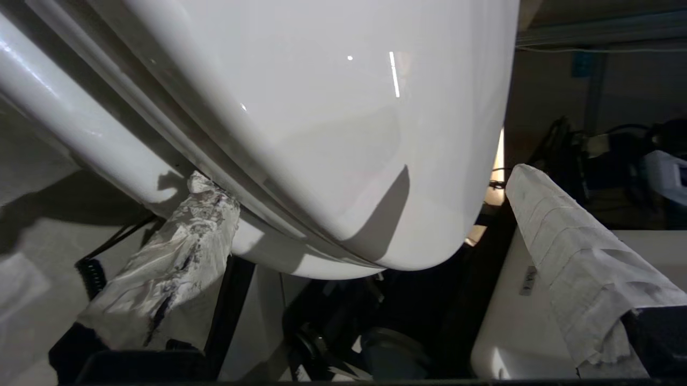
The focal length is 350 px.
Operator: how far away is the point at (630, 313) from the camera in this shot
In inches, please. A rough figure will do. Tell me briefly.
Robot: Roughly 3in from the viewpoint.
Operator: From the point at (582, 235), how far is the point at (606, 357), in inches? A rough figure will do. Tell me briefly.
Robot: Around 1in.
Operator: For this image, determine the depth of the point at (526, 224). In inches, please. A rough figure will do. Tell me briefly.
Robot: Around 5in.
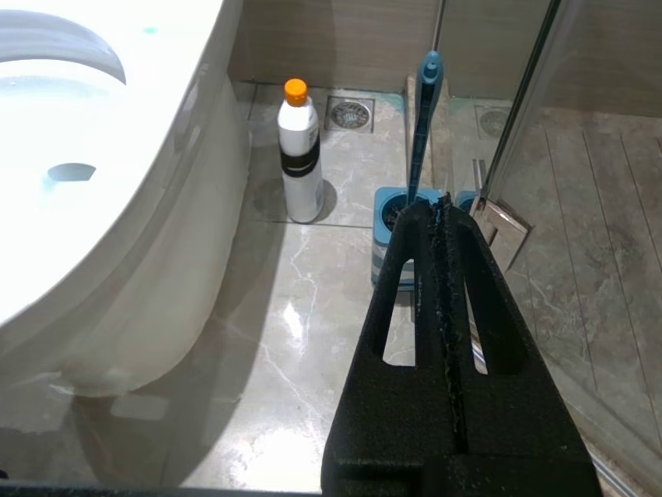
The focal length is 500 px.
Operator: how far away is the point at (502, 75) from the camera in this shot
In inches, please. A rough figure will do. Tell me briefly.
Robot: Roughly 35in from the viewpoint.
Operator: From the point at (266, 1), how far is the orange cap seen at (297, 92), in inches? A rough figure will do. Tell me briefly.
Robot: Around 12in.
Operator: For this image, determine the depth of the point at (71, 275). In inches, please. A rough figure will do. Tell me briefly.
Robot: Around 15in.
